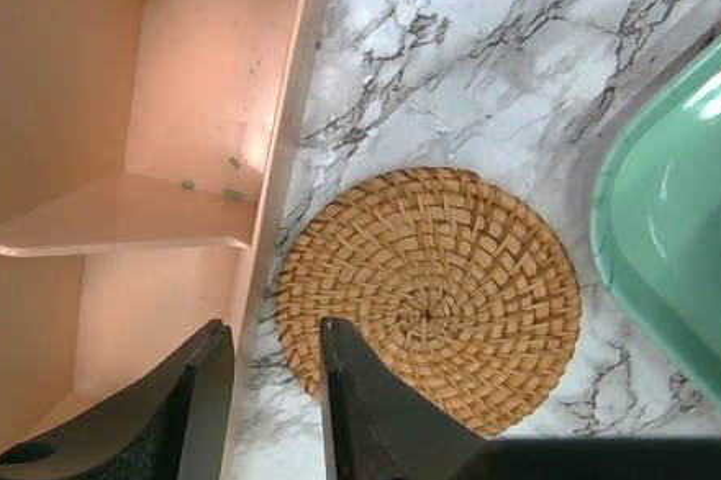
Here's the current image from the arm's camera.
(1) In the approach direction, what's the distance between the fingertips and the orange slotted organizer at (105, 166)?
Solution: around 3.2 inches
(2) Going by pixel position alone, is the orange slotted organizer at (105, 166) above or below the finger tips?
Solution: above
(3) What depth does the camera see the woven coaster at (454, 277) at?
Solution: around 8.8 inches
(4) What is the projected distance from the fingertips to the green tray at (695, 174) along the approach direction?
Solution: around 2.6 inches
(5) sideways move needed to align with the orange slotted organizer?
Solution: left 2.4 inches
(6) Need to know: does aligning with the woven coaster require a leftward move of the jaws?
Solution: no
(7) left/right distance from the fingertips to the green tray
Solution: right 5.2 inches
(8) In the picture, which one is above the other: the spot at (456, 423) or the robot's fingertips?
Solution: the robot's fingertips
